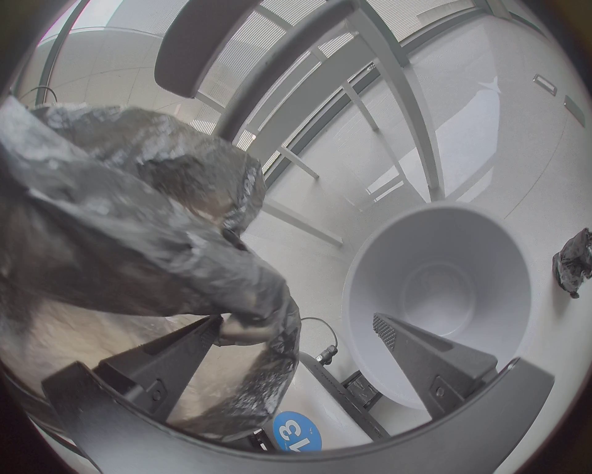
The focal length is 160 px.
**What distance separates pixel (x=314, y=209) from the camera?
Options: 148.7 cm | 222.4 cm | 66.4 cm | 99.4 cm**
66.4 cm

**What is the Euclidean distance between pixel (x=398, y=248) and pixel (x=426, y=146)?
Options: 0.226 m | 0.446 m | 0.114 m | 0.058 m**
0.226 m

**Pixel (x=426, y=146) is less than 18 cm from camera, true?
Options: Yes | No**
No

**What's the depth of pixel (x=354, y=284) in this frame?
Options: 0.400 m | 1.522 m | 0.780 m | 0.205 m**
0.205 m

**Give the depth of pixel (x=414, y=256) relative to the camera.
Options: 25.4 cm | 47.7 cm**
25.4 cm

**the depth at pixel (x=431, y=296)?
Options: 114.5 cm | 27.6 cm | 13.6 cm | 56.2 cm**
27.6 cm

